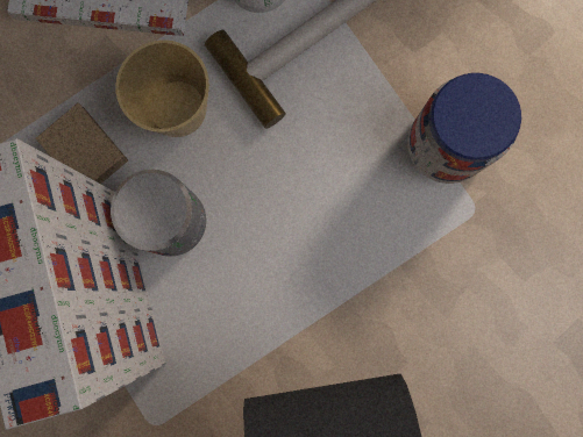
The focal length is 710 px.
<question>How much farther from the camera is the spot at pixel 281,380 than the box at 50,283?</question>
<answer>0.276 m</answer>
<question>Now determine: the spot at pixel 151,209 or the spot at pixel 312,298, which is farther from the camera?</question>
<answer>the spot at pixel 312,298</answer>
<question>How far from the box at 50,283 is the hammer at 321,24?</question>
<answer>0.418 m</answer>
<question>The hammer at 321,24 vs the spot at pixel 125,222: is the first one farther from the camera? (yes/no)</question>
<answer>yes</answer>
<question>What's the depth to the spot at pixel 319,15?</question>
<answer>0.740 m</answer>
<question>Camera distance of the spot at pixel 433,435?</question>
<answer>0.719 m</answer>
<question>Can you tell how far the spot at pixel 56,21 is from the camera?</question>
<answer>0.759 m</answer>
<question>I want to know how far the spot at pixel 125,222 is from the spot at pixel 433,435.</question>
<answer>0.370 m</answer>
